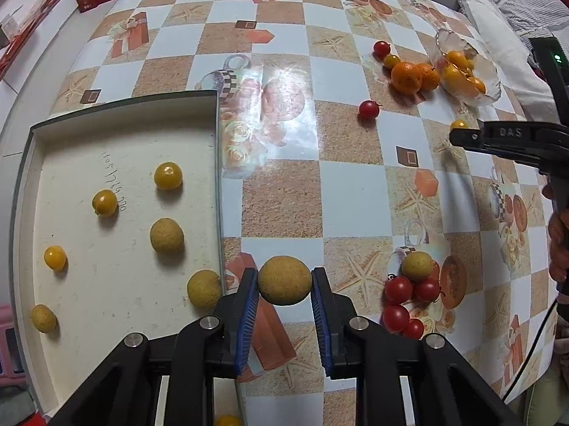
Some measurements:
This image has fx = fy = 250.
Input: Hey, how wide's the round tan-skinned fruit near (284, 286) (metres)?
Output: 0.025 m.
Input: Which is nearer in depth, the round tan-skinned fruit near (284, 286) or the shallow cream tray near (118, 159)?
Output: The round tan-skinned fruit.
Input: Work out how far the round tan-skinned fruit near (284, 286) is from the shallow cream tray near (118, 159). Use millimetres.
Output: 183 mm.
